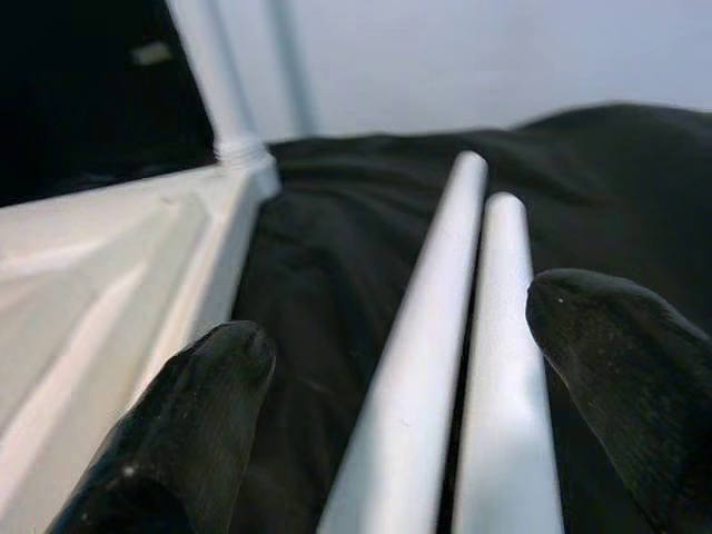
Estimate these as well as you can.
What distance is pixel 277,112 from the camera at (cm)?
About 62.0 cm.
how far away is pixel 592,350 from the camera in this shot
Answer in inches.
About 3.1 in.
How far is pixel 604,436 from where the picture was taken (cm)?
About 7.5 cm.
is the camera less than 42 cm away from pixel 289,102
No.
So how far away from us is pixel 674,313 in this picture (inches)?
About 2.8 in.
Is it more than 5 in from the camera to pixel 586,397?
No.
